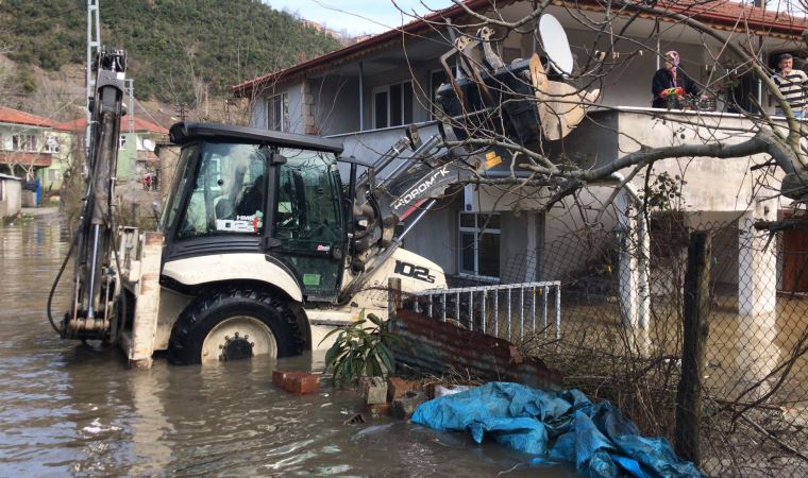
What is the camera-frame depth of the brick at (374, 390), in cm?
675.8
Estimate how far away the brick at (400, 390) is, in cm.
682.0
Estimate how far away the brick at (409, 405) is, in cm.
655.1
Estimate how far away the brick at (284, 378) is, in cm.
776.6
